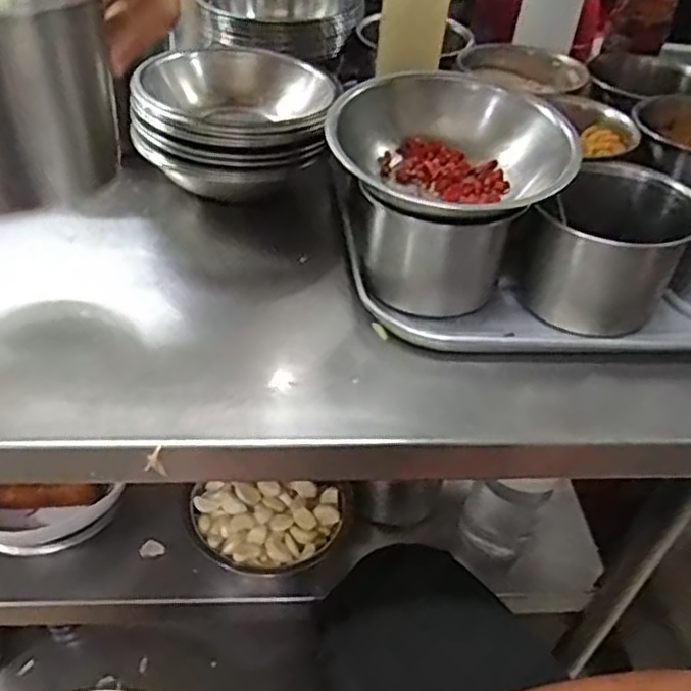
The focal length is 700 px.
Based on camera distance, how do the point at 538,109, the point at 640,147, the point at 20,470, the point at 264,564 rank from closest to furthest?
the point at 20,470, the point at 538,109, the point at 640,147, the point at 264,564

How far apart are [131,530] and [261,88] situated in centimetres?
46.5

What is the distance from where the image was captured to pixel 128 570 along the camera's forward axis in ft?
2.37

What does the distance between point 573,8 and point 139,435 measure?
0.60 m

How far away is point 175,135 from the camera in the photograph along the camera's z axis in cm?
55.4

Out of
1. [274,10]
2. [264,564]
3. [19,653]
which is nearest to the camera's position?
[264,564]

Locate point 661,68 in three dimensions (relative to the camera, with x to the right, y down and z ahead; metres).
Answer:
(0.304, -0.265, 0.715)

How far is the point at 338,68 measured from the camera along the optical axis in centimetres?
79.1

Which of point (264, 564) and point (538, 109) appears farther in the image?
point (264, 564)

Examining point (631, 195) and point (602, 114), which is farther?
point (602, 114)

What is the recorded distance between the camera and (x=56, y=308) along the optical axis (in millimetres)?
503

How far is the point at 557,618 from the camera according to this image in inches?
29.49

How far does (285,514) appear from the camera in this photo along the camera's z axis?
69.5 cm

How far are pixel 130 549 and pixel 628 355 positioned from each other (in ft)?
1.74

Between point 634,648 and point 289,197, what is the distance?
840mm

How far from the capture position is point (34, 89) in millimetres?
404

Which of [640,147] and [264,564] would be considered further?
[264,564]

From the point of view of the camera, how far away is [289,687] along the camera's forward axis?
0.96 metres

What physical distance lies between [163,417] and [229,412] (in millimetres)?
41

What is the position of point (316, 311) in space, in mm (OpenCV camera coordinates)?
(-22, -25, 525)

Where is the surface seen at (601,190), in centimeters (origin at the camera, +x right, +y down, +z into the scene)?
(19.5, -11.7, 55.6)

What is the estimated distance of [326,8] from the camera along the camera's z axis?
0.77 meters

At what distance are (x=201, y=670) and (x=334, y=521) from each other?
0.44 meters
